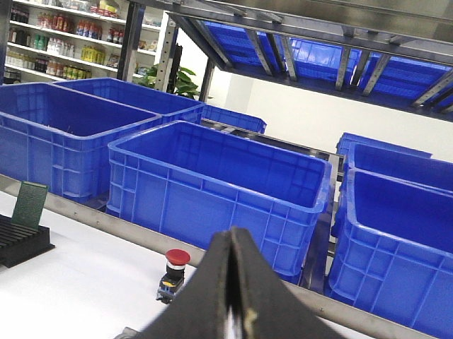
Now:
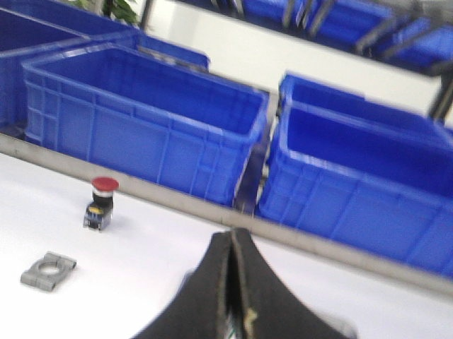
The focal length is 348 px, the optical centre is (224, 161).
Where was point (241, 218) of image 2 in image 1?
[310, 295]
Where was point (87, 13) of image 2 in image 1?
[157, 91]
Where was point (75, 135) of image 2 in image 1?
[149, 207]
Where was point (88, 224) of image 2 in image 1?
[161, 298]
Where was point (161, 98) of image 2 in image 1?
[224, 167]
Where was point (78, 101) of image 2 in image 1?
[153, 176]
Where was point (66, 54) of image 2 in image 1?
[143, 132]
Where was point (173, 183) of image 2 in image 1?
hidden
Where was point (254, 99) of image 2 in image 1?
[316, 166]
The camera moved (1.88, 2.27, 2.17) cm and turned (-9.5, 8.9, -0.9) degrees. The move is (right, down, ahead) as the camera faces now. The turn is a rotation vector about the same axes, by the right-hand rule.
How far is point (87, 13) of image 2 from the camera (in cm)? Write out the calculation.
In image 1: (157, 91)
Lens distortion: small
Corrected for the turn = (157, 91) rotated by (9.5, -8.9, 0.9) degrees = (95, 22)
Parallax in y = 22 − 13 = 9 px, too small to triangulate
Depth by eye ≈ 119.1 cm
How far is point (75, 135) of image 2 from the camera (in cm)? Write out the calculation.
In image 1: (149, 207)
Lens distortion: small
Corrected for the turn = (149, 207) rotated by (9.5, -8.9, 0.9) degrees = (90, 148)
Parallax in x = 90 − 75 = 15 px
Pixels from centre = 90 − 224 = -134 px
Depth = (focal length × move right − pixels from centre × move ahead) / parallax = (348 × 1.88 − (-134) × 2.17) / 15 = (654.24 − (-290.78)) / 15 = 945.02 / 15 = 63.0 cm
